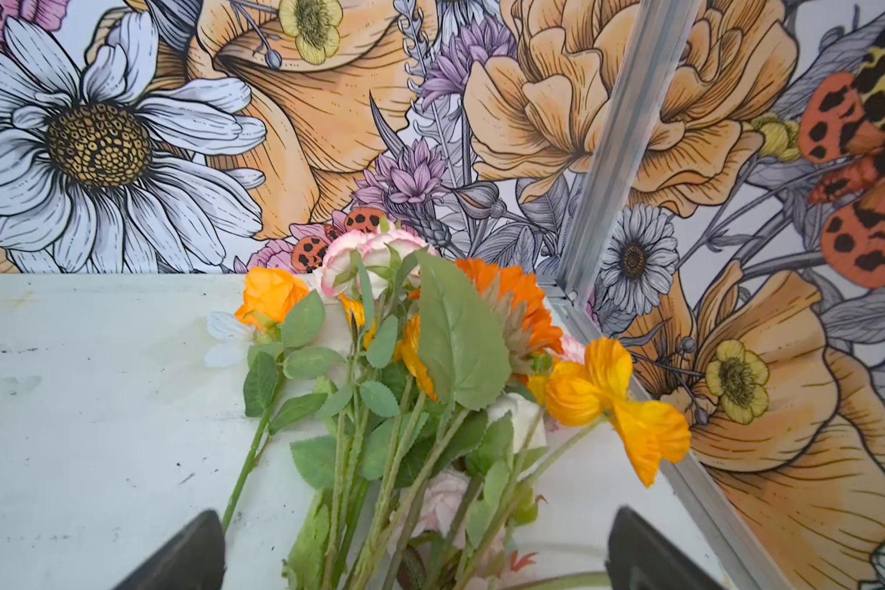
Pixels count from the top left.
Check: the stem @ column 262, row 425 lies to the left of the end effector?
yes

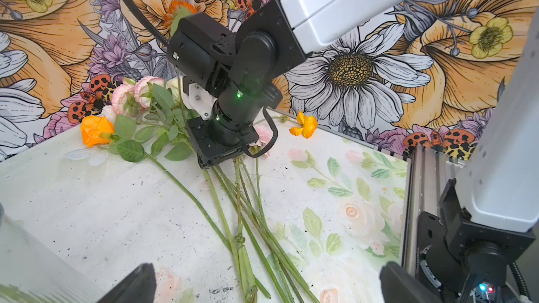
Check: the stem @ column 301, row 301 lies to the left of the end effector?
no

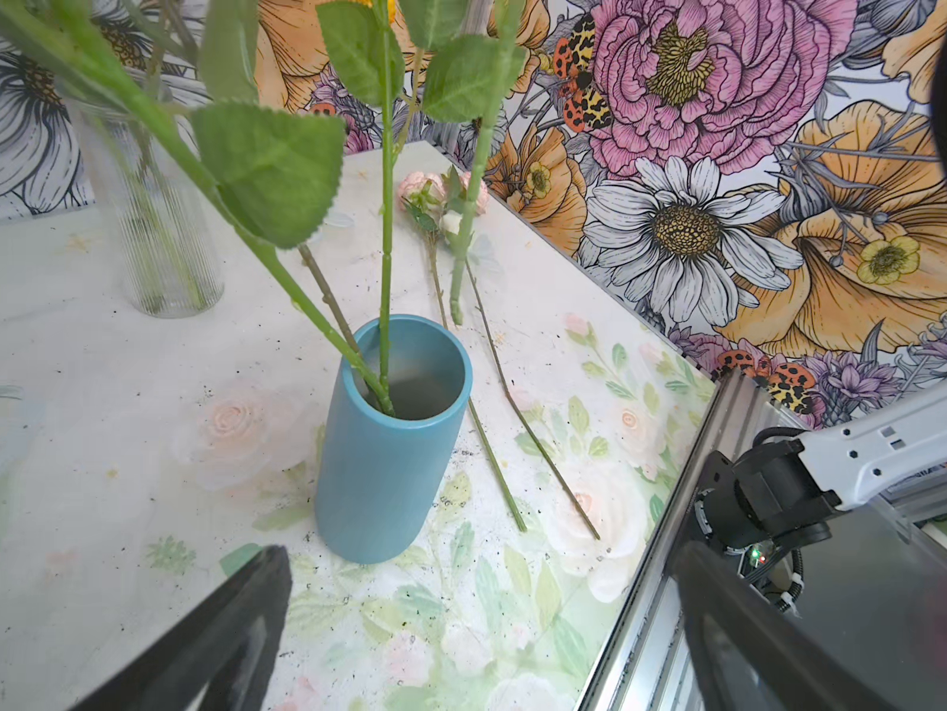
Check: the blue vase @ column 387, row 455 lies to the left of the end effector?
yes

